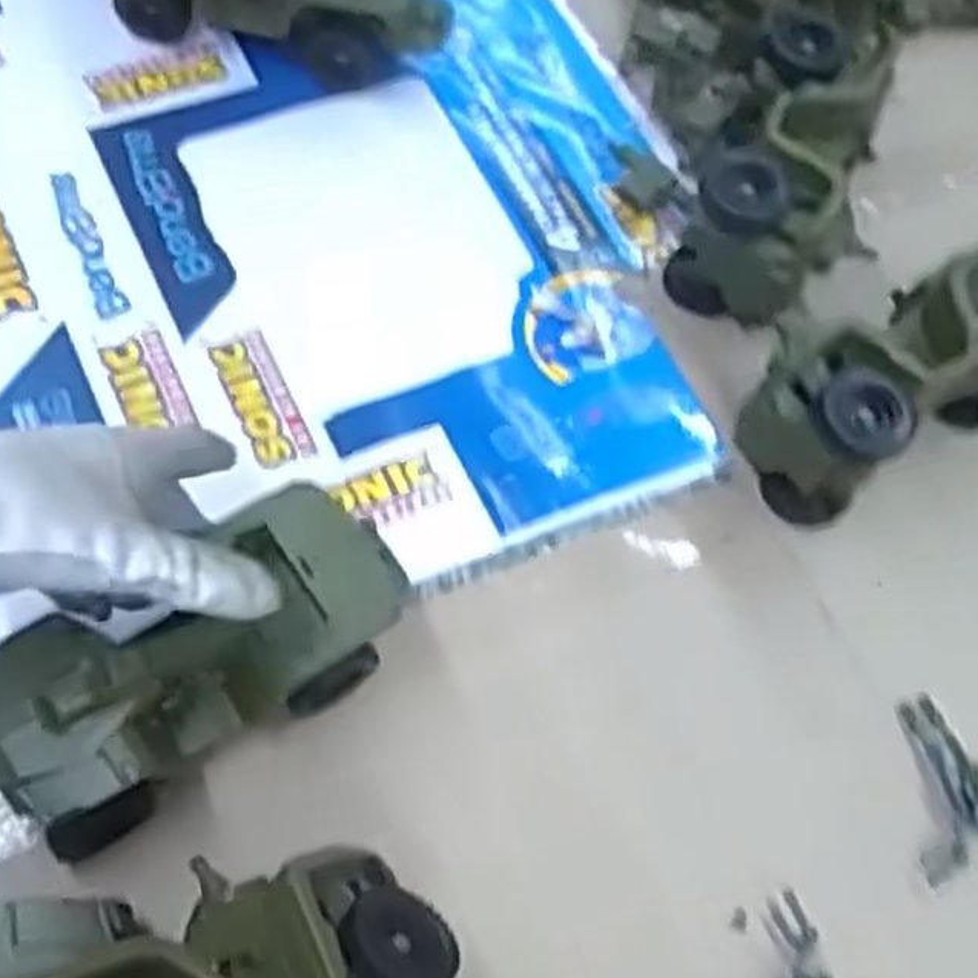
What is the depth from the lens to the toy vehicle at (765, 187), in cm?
65.2
